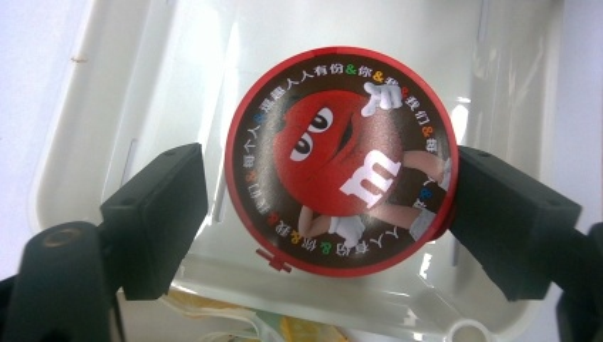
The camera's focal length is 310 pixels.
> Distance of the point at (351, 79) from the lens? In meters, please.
0.09 meters
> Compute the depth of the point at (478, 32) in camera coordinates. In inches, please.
7 inches
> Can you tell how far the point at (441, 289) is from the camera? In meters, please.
0.15 meters
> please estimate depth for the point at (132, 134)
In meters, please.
0.17 meters
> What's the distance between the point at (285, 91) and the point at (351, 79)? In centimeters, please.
2 centimeters
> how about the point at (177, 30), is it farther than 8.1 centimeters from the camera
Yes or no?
yes
